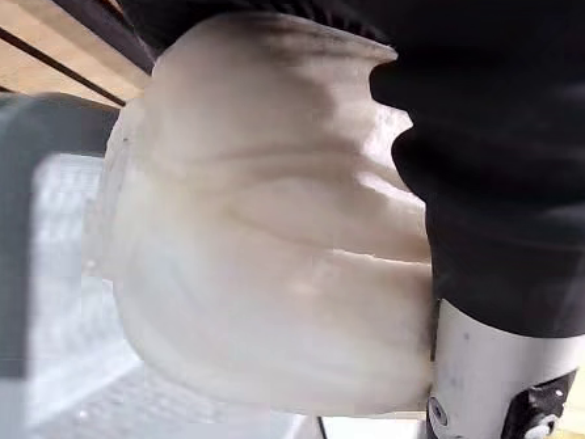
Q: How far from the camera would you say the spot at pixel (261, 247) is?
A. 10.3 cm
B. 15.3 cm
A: A. 10.3 cm
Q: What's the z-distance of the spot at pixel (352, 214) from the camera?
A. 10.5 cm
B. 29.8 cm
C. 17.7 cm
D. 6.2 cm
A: A. 10.5 cm
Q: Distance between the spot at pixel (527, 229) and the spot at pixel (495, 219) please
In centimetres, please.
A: 0.5 cm.
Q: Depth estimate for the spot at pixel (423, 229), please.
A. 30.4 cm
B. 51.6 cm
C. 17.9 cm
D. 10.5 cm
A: D. 10.5 cm
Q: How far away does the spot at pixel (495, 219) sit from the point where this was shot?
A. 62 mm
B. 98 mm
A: A. 62 mm
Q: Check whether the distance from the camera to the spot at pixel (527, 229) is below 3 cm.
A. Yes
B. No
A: B. No
